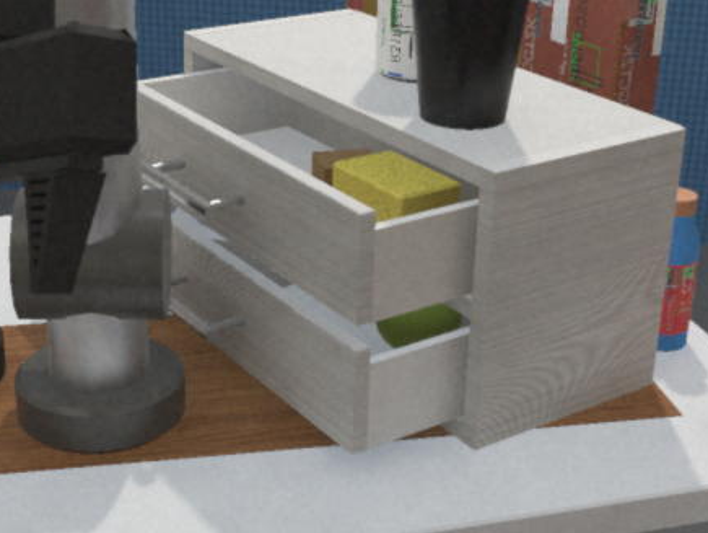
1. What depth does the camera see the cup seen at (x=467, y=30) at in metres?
0.865 m
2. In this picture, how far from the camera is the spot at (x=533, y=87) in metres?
1.001 m
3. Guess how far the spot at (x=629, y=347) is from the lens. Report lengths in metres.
0.968 m
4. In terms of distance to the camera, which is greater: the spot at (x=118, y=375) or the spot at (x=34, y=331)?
the spot at (x=34, y=331)
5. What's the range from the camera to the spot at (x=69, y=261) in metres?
0.521 m
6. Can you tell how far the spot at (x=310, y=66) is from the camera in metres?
1.038 m
